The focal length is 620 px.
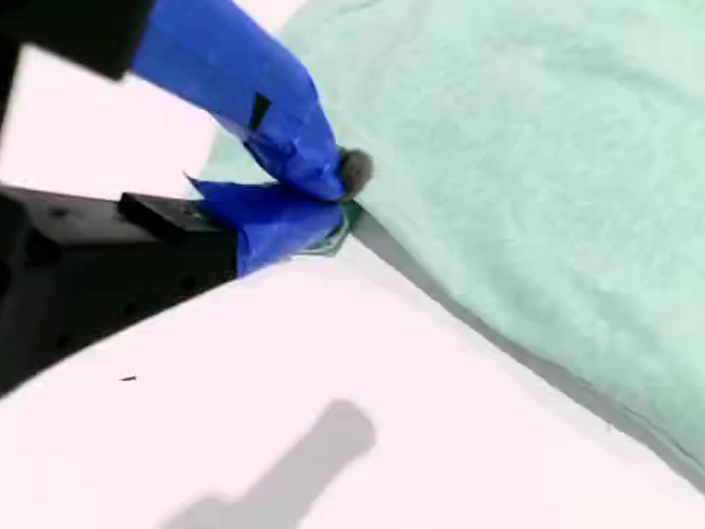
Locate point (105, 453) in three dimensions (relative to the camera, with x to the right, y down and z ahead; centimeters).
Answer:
(-7.2, 6.1, 19.7)

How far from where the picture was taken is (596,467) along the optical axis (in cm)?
14.1

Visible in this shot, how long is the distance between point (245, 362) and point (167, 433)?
0.030 m

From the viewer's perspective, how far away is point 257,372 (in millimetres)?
197

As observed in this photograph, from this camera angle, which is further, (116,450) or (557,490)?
(116,450)

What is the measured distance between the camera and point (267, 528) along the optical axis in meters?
0.163

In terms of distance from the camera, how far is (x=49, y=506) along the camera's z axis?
19.3cm

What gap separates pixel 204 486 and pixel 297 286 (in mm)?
72

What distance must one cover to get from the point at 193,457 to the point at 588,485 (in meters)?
0.107

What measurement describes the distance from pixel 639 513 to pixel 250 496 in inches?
3.76

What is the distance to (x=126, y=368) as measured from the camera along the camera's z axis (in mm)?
218

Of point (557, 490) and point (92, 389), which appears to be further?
point (92, 389)

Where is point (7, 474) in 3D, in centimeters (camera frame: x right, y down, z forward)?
(-10.3, 6.9, 20.5)

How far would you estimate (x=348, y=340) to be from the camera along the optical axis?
19.2cm

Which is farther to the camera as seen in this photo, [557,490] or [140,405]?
[140,405]

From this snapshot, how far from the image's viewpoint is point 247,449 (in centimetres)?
18.0

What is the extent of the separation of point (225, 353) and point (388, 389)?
0.060m

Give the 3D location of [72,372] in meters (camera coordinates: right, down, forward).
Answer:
(-0.094, 0.040, 0.225)

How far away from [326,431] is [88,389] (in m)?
0.090

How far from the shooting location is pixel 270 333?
20.6cm

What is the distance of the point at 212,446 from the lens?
18.5 centimetres
